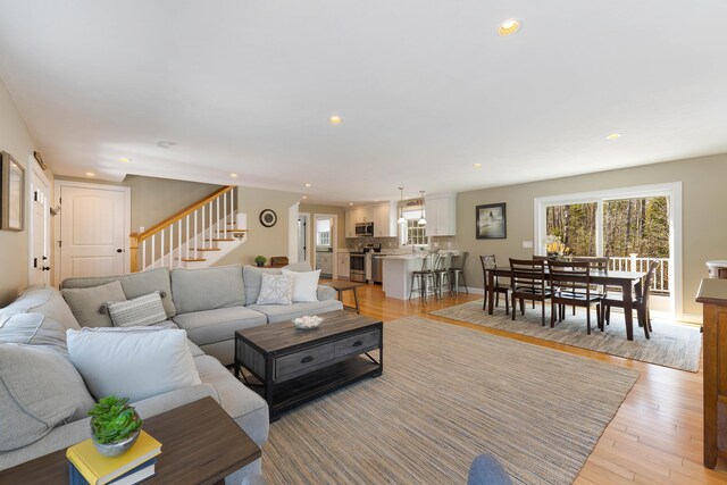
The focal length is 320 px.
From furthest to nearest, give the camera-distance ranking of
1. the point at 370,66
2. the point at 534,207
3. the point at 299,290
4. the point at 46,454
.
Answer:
the point at 534,207 > the point at 299,290 > the point at 370,66 > the point at 46,454

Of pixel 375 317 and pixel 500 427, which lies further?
pixel 375 317

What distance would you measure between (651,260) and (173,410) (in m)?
6.62

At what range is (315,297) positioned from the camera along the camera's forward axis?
12.7ft

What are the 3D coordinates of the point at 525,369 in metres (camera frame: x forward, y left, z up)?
(2.94, -1.51, -1.18)

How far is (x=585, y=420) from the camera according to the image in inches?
84.4

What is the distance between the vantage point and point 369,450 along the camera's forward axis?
1.86 m

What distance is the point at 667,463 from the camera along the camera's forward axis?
1.76 metres

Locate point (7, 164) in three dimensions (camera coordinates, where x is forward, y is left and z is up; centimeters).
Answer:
(218, 245, 54)

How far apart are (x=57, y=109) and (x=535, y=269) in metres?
5.53

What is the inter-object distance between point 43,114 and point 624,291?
6248mm

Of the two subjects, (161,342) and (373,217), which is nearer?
(161,342)

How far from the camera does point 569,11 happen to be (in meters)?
1.55

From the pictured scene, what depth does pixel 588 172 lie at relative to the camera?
205 inches

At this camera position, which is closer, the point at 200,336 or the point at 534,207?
the point at 200,336

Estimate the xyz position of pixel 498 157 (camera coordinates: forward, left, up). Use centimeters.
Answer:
(425, -181, 115)

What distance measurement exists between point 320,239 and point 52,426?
978 centimetres

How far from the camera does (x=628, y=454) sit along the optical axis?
1824 millimetres

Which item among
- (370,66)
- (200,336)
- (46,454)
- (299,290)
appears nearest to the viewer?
(46,454)

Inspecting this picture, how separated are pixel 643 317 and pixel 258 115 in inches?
194

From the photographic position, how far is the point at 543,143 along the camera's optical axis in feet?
12.0

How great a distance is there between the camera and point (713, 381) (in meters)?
1.72

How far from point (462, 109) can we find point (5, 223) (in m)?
3.49
